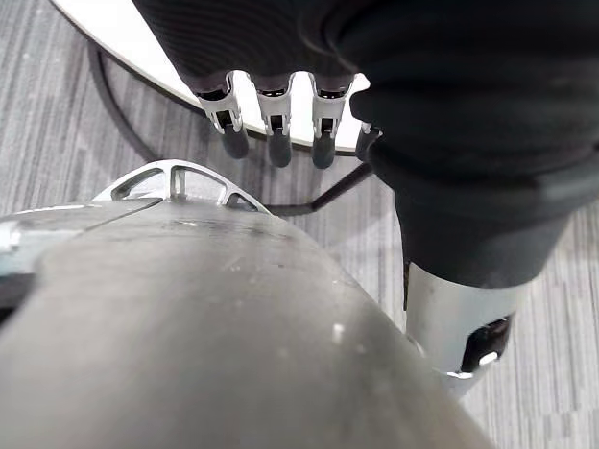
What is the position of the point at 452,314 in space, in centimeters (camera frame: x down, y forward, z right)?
(2.5, 7.7, 4.2)

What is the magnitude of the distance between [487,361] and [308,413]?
55 mm

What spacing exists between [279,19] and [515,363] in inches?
33.16

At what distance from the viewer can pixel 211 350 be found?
77 mm

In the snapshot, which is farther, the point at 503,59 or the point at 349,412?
the point at 349,412

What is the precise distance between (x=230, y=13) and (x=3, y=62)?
2.412 feet

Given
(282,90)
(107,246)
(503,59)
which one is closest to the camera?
(503,59)

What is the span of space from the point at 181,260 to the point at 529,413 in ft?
2.880

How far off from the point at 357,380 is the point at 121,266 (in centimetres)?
9.0

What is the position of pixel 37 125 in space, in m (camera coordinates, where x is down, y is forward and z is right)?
(-0.176, 0.539, -0.465)

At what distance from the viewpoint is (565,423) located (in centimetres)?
65.6

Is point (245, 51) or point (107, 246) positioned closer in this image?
point (245, 51)

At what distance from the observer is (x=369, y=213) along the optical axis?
71.9 centimetres

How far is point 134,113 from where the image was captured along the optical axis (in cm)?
59.1

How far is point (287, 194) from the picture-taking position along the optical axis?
66.1 centimetres

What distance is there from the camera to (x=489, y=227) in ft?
0.205

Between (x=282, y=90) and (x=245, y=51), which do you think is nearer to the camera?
(x=245, y=51)

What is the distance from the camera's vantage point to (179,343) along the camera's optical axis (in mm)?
78

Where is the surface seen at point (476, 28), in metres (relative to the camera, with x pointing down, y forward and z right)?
(-0.030, 0.044, 0.027)

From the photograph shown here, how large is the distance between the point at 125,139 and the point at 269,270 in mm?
588

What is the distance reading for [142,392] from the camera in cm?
6.4

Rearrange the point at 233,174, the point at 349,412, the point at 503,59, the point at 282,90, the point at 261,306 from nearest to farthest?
the point at 503,59 < the point at 349,412 < the point at 261,306 < the point at 282,90 < the point at 233,174

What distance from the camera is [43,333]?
0.076 meters
